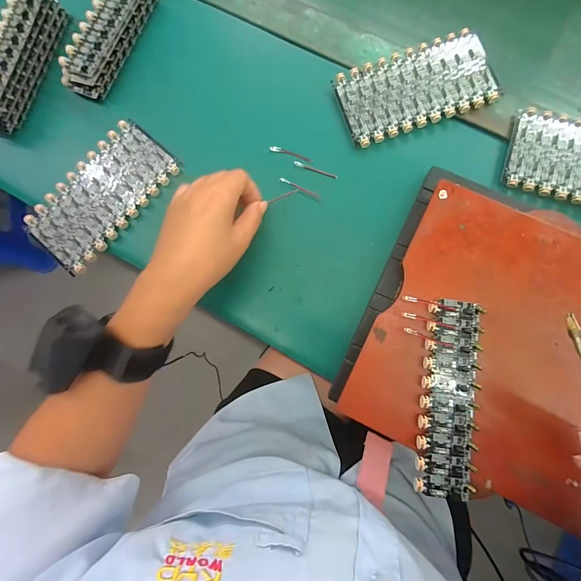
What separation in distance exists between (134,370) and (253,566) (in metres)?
0.16

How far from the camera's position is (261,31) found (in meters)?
0.37

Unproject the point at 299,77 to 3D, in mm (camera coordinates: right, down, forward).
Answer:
(11, -238, 361)

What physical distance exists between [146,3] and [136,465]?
2.612ft

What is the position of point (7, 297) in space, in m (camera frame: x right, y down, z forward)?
(-1.018, 0.022, 1.258)

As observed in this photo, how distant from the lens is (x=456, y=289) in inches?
11.20

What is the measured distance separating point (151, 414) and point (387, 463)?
59.9cm

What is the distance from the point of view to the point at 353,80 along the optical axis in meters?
0.35

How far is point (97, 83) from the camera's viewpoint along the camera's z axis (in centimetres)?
36.9

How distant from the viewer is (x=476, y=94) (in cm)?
33.3

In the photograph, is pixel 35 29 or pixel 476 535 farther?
pixel 476 535

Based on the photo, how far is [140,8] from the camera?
1.246 feet

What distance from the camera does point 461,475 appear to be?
0.868ft

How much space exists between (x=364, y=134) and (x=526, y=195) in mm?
178

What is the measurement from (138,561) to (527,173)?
439mm

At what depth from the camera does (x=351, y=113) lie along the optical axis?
1.143ft

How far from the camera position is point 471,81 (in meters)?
0.33

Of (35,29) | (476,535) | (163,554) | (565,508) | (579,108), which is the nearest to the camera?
(163,554)

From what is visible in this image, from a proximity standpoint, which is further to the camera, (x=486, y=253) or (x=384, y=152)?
(x=384, y=152)

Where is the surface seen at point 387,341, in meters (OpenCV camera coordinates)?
(0.086, 0.044, 0.287)

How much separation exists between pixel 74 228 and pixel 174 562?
32.1 centimetres

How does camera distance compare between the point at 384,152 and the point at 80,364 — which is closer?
the point at 80,364

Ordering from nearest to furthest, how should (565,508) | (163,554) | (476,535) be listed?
(163,554)
(565,508)
(476,535)
